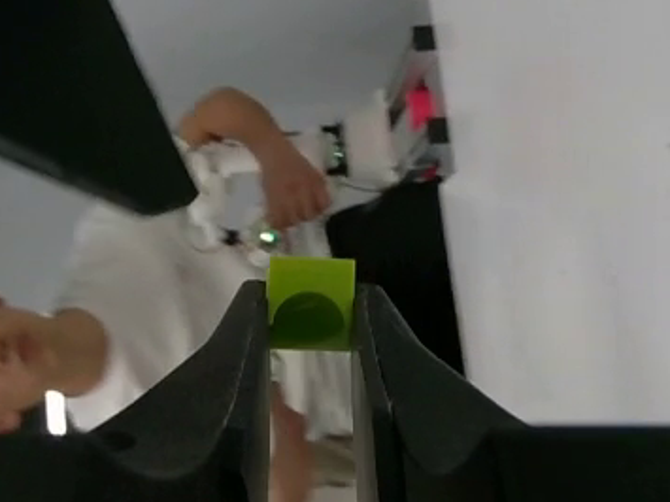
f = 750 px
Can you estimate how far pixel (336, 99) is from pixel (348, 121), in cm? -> Best guess: 92.3 centimeters.
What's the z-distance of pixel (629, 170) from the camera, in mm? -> Approximately 403 millimeters.
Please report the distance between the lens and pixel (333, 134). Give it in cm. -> 113.8 centimeters from the camera.
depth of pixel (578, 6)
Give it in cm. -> The camera is 43.4 centimeters from pixel (578, 6).
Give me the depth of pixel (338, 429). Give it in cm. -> Approximately 114.4 centimeters.
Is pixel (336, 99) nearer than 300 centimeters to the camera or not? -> yep
